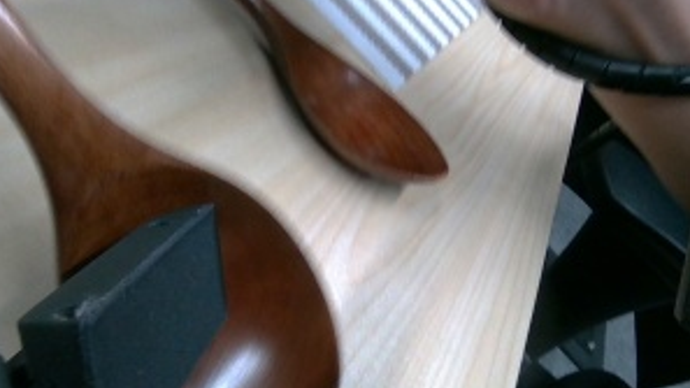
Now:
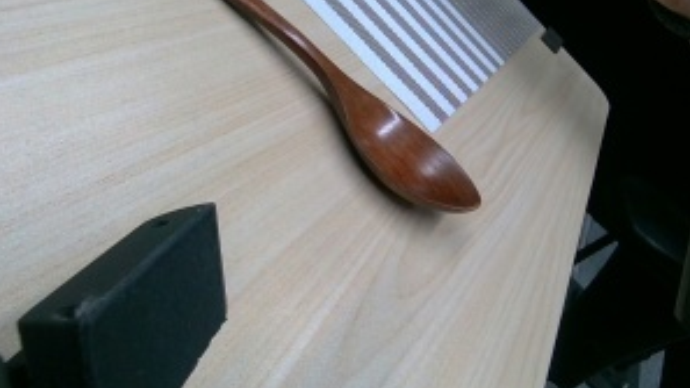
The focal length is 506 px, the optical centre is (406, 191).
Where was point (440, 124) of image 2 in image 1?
[403, 80]
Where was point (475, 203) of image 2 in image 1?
[441, 171]
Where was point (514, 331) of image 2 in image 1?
[485, 314]
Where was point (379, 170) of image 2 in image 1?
[329, 134]
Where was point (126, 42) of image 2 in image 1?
out of view
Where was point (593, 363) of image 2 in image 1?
[566, 331]
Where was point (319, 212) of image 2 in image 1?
[255, 184]
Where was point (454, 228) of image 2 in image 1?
[418, 199]
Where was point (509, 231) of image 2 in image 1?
[481, 201]
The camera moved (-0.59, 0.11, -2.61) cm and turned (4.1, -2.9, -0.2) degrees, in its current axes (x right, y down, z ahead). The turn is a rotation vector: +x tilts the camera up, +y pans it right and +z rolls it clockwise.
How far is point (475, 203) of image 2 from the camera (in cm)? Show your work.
In image 1: (441, 171)
Lens distortion: small
Without the rotation = (441, 171) rotated by (-4.1, 2.9, 0.2) degrees = (467, 207)
Shift in x = 467 - 475 = -8 px, too small to triangulate
Depth by eye: about 19.9 cm
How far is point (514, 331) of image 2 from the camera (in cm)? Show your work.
In image 1: (485, 314)
Lens distortion: small
Without the rotation = (485, 314) rotated by (-4.1, 2.9, 0.2) degrees = (513, 355)
Shift in y = 355 - 331 = 24 px
Pixels from centre = 355 - 191 = 164 px
Depth = (focal length * move down - pixels from centre * move ahead) / shift = (506 * 0.11 - 164 * (-2.61)) / 24 = (55.66 - (-428.04)) / 24 = 483.7 / 24 = 20.2 cm
